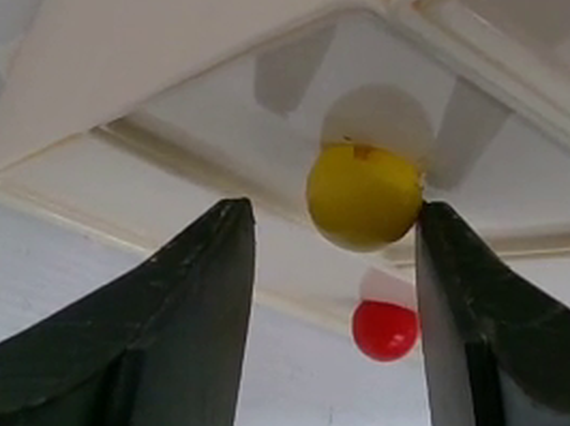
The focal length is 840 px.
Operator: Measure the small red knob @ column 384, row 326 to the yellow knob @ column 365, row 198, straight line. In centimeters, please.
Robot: 10.8 cm
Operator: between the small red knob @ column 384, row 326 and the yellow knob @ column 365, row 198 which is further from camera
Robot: the small red knob
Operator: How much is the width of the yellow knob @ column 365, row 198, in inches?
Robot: 0.7 in
